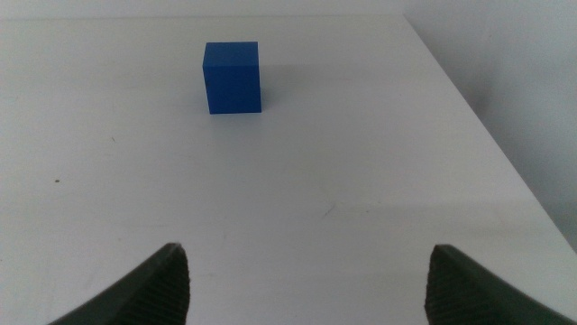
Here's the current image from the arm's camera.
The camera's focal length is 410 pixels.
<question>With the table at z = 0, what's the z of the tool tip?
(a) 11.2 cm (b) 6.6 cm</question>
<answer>a</answer>
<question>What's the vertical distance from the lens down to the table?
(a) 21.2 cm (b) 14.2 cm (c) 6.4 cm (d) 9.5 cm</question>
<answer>a</answer>
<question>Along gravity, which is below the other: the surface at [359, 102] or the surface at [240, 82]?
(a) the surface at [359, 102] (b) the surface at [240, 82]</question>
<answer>a</answer>
